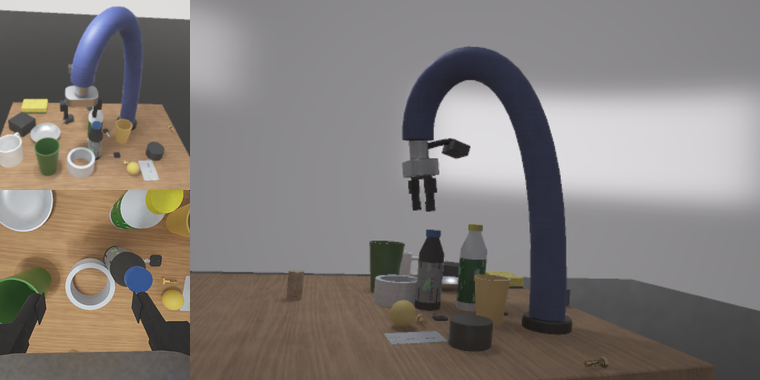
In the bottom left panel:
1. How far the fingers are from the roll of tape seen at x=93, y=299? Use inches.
I estimate 7.4 in.
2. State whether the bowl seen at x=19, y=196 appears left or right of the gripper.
The bowl seen at x=19, y=196? left.
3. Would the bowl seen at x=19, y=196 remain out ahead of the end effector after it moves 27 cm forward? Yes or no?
No.
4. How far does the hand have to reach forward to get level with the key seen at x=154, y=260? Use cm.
Around 18.7 cm forward.
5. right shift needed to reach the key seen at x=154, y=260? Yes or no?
Yes.
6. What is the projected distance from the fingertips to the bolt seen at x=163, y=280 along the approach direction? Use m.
0.170 m in the pointing direction.
